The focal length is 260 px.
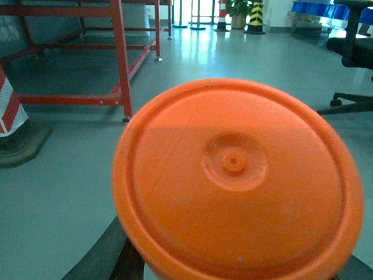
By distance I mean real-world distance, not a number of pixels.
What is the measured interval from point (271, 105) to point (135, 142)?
3.5cm

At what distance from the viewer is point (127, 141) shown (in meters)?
0.064

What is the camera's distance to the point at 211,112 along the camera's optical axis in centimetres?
6.4

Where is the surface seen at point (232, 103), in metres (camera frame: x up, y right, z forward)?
(0.009, 0.011, 0.065)

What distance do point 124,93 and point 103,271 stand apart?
51.75 inches

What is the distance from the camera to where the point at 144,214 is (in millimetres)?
63

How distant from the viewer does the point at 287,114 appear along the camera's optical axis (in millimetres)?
64

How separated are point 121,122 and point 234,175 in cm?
141.1

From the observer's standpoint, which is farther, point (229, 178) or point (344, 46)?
point (344, 46)

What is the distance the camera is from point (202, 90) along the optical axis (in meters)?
0.066

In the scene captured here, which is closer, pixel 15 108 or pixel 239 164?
pixel 239 164

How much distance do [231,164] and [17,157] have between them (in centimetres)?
124.1

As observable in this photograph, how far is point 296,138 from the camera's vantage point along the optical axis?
6.3cm

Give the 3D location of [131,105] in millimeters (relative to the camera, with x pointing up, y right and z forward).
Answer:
(182, -298, 1379)

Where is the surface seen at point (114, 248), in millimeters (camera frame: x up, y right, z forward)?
(-29, -19, 68)

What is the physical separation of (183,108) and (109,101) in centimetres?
135.2

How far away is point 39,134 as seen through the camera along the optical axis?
123.4 centimetres

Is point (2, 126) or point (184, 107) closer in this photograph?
point (184, 107)

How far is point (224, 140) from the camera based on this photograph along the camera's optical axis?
64 mm

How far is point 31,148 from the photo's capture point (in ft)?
3.698
